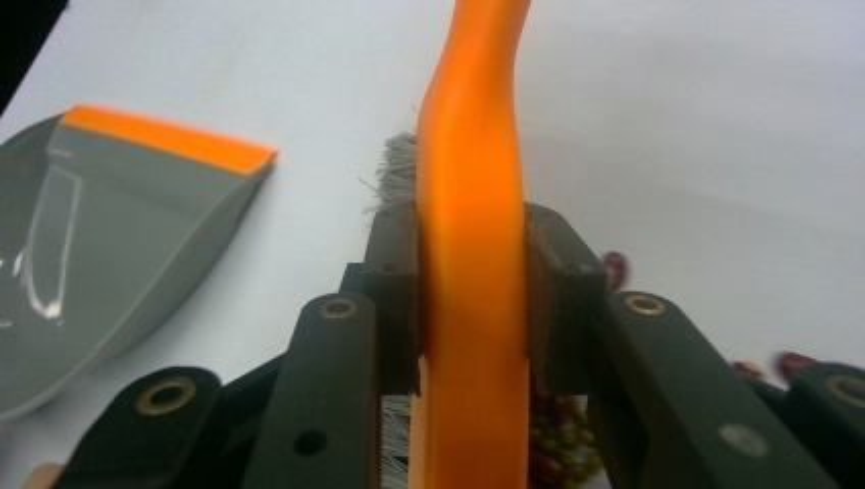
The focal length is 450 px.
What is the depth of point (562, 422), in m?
0.12
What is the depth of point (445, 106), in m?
0.08
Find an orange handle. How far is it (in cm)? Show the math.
Pixel: (470, 412)
Edge pixels: (422, 244), (524, 244)
Size in the image = 524 - 422 = 102 px
Real size ≈ 2.0 cm
Depth = focal length * real size / size in the image = 450 * 2.0 / 102 = 8.8 cm
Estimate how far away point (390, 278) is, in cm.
7.4
